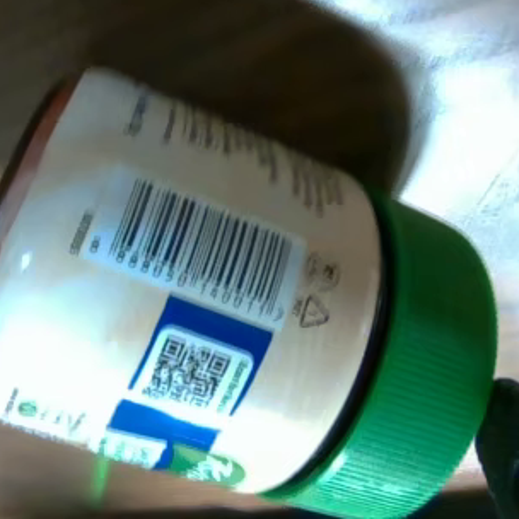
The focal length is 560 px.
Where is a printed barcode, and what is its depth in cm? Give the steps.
Location: (197, 248)
Endpoints: (110, 213), (286, 283)
Size in the image = sqrt((286 - 110)^2 + (283 - 213)^2) = 189 px
True size: about 2.9 cm
Depth = focal length * true size / size in the image = 560 * 2.9 / 189 = 8.6 cm
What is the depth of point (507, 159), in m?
0.123
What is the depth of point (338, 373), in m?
0.086
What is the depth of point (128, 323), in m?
0.080
